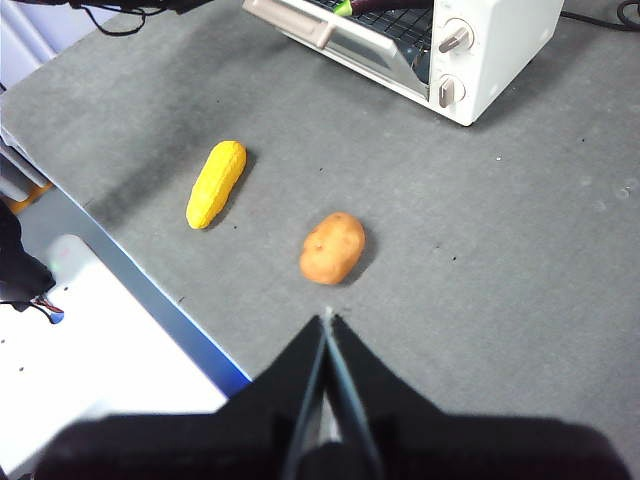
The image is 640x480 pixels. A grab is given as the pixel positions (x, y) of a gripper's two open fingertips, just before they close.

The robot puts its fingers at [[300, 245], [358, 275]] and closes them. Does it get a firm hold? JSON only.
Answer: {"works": true}

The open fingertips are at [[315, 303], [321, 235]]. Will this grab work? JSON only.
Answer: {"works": false, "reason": "finger_hits_object"}

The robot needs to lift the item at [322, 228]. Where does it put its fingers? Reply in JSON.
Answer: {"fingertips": [[305, 235], [365, 268]]}

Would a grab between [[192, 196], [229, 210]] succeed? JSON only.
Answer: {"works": true}

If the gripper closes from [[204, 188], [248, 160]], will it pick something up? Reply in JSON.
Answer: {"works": false, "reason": "too_narrow"}

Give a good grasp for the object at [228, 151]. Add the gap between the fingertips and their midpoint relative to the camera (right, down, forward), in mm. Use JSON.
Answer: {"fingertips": [[196, 175], [252, 187]], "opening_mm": 85, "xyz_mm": [-139, -77, 604]}

